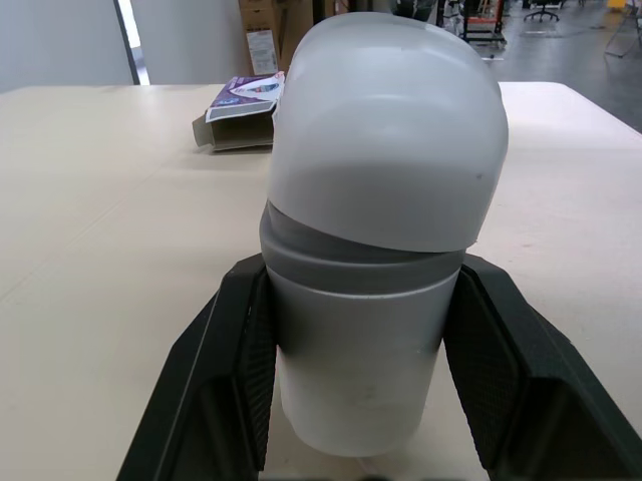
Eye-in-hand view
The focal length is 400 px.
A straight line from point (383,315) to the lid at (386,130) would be 0.032 metres long.
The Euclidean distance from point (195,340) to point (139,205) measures 0.243 metres.
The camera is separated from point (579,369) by 0.061 metres.
